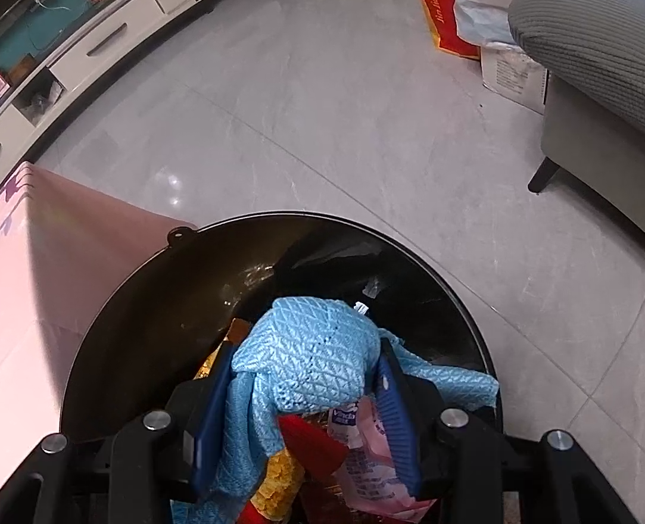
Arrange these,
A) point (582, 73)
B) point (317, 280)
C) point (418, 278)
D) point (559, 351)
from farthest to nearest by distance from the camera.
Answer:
1. point (559, 351)
2. point (582, 73)
3. point (317, 280)
4. point (418, 278)

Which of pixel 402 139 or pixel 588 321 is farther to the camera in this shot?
pixel 402 139

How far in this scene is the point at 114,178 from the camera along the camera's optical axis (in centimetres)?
100.8

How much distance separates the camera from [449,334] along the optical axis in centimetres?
14.7

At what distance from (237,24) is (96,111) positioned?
29.35 inches

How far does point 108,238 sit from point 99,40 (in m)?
1.439

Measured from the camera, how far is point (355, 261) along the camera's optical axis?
0.603 feet

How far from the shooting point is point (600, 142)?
1.217 feet

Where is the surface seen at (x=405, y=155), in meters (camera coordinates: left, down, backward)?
(-0.168, -0.215, -0.708)

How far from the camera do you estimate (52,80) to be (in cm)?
120.7

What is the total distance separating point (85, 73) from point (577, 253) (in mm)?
1915

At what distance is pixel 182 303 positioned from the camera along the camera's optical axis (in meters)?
0.211

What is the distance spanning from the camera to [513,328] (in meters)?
0.501

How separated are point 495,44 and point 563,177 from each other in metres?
0.301

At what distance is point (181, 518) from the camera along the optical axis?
2.93 inches

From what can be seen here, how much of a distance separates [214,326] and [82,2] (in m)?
2.003

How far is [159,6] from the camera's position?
130.0 cm

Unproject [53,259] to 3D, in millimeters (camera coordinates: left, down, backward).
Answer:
(268, -2, -295)

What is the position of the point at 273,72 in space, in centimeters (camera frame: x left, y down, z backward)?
(14.6, -57.2, -99.6)

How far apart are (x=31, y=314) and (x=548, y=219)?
2.365ft

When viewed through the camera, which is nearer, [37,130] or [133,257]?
[133,257]

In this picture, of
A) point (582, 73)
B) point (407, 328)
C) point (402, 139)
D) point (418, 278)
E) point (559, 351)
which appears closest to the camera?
point (418, 278)

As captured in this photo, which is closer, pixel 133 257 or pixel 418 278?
pixel 418 278
